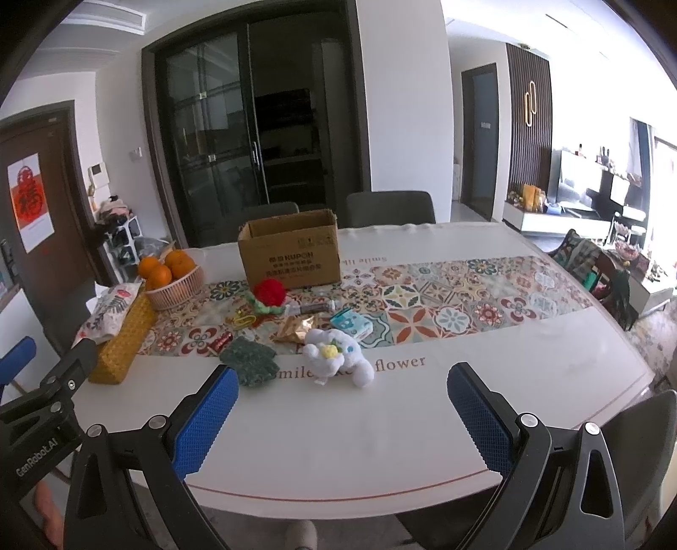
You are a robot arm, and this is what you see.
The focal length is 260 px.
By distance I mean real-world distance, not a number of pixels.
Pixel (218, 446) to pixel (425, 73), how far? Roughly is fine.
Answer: Approx. 200 cm
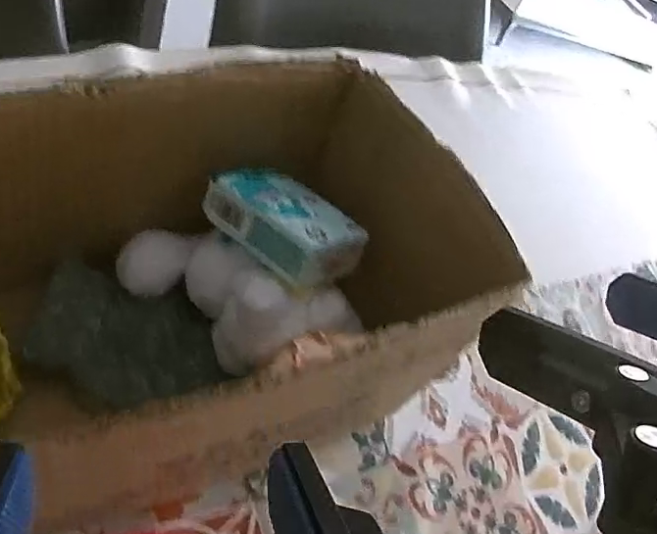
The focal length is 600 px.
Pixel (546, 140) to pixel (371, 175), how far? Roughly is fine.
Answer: Approx. 41 cm
